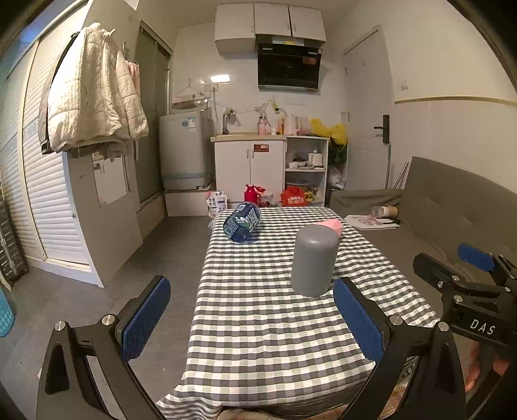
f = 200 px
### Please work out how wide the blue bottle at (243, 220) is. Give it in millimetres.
Around 61 millimetres across.

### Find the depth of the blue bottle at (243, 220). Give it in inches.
Approximately 17 inches.

